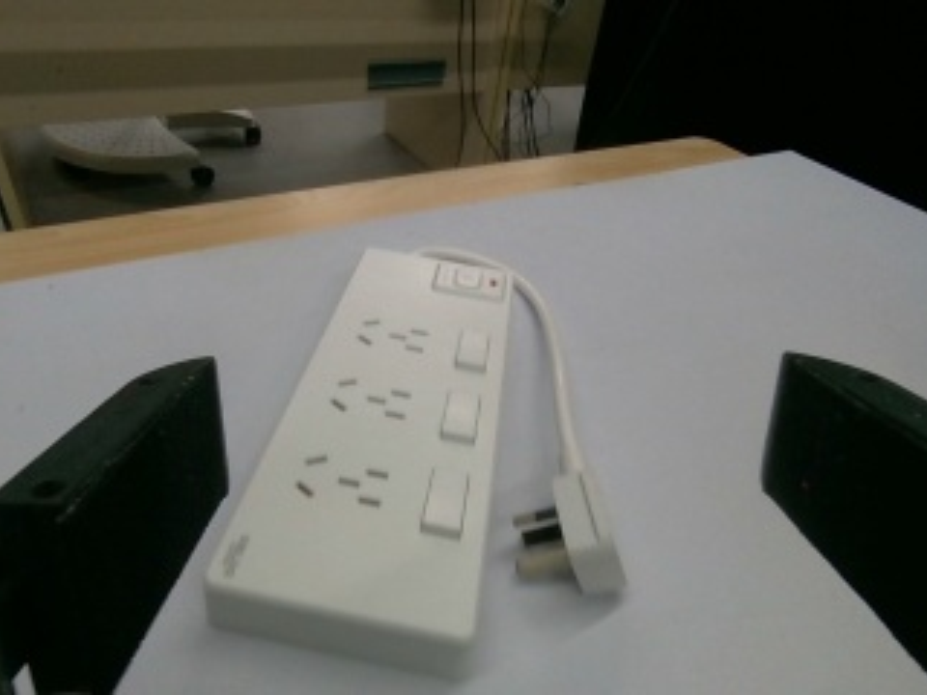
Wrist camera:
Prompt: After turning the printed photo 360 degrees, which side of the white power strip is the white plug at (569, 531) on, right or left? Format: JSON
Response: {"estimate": "right"}

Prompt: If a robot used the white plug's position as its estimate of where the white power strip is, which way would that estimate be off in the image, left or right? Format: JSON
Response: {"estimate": "right"}

